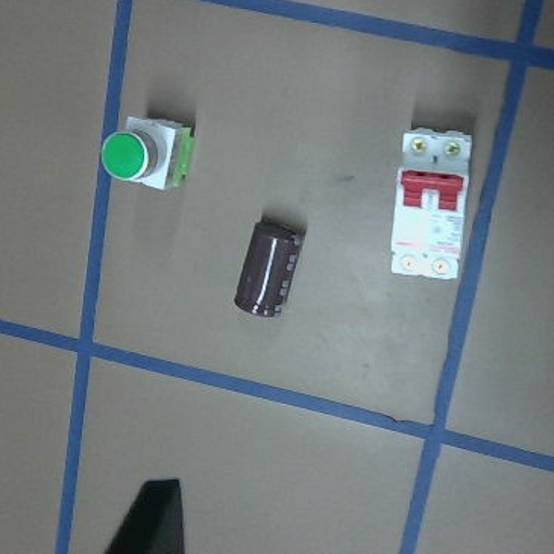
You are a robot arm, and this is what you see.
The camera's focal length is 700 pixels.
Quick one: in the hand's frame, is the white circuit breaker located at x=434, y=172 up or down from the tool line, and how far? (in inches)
up by 2.8
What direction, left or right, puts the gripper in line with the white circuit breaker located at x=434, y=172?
right
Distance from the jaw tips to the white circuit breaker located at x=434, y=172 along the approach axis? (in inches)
9.3
